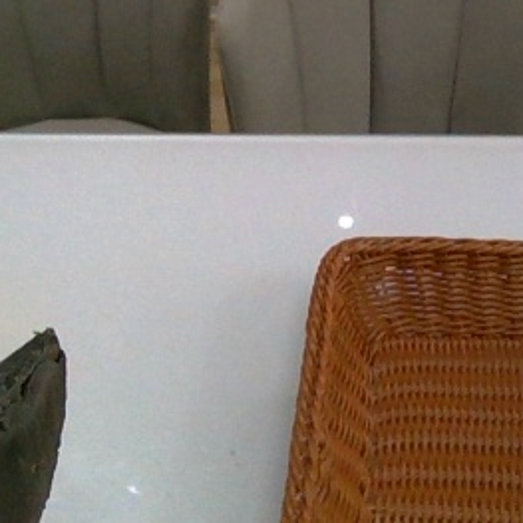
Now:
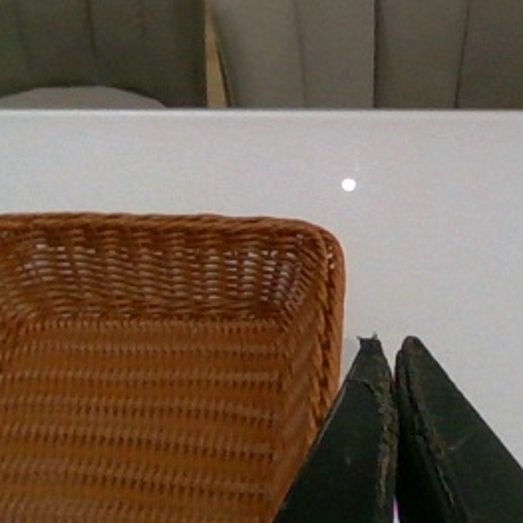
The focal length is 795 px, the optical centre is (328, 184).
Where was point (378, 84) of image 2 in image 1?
[374, 115]
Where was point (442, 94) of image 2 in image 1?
[434, 125]
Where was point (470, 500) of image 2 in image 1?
on the gripper
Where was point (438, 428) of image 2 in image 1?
on the gripper
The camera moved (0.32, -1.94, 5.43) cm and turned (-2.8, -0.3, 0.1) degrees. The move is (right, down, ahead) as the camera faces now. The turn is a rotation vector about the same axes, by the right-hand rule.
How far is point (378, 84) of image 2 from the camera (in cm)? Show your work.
In image 1: (374, 115)
Lens distortion: small
Without the rotation = (374, 115) rotated by (2.8, 0.3, -0.1) degrees = (378, 76)
Parallax in y = 76 - 84 = -8 px, too small to triangulate
Estimated depth ≈ 102.3 cm
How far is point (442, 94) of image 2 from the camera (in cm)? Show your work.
In image 1: (434, 125)
Lens distortion: small
Without the rotation = (434, 125) rotated by (2.8, 0.3, -0.1) degrees = (439, 86)
Parallax in y = 86 - 94 = -8 px, too small to triangulate
Estimated depth ≈ 102.8 cm
